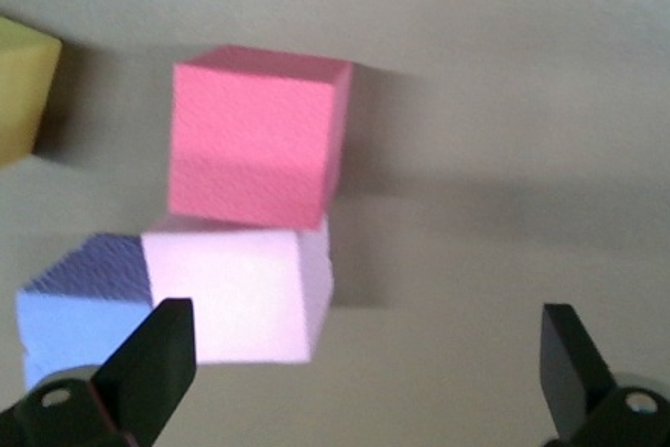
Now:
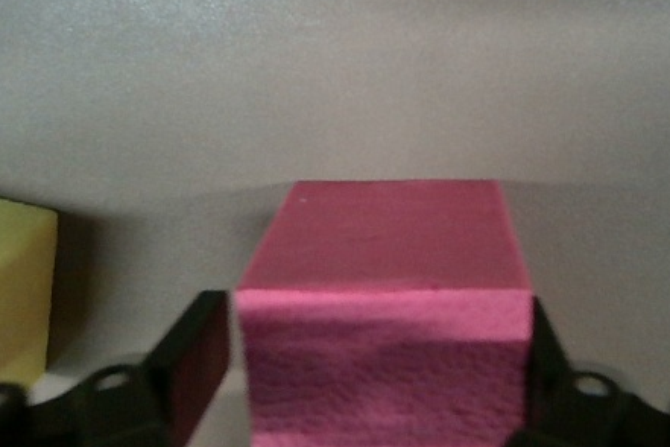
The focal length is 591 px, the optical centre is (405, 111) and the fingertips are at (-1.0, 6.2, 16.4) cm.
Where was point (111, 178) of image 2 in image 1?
[102, 24]
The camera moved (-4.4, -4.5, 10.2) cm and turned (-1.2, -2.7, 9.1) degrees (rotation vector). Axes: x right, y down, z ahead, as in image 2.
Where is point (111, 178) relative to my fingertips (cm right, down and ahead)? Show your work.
Same point in image 1: (102, 24)
Lens distortion: small
Corrected for the turn = (102, 24) rotated by (1.2, 2.7, -9.1) degrees = (125, 59)
Parallax in y = 59 - 178 = -119 px
Pixels from centre = 59 - 111 = -52 px
Depth = (focal length × move down - pixels from centre × move ahead) / parallax = (591 × (-4.5) - (-52) × 10.2) / (-119) = (-2659.5 - (-530.4)) / (-119) = -2129.1 / (-119) = 17.9 cm
Right of the camera = (x - centre x) × depth / focal length = (111 - 405) × 17.9 / 591 = -8.9 cm
Down from the camera = (y - centre y) × depth / focal length = (178 - 111) × 17.9 / 591 = 2.0 cm
Offset = (right, down, depth) - fingertips = (-8.9, 2.0, 17.9) - (-1.0, 6.2, 16.4) = (-7.9, -4.2, 1.5) cm
If I closed now, would that point be between the fingertips? no
